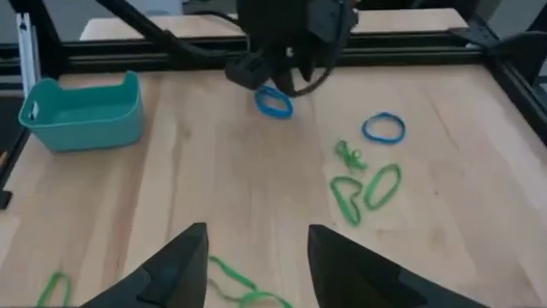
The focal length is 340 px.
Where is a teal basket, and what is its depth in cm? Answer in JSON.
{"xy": [88, 112], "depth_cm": 51.0}
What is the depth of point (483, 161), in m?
0.432
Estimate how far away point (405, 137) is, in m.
0.462
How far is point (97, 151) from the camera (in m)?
0.466
